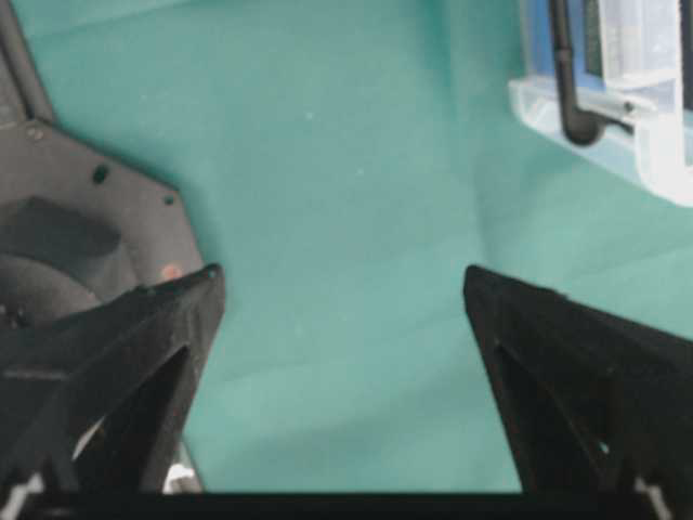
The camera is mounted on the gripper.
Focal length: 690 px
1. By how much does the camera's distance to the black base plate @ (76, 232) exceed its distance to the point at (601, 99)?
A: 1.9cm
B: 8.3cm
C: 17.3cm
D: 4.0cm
B
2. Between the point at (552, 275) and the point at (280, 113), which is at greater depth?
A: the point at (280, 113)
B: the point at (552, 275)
B
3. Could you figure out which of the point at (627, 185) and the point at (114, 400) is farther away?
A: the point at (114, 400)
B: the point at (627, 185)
B
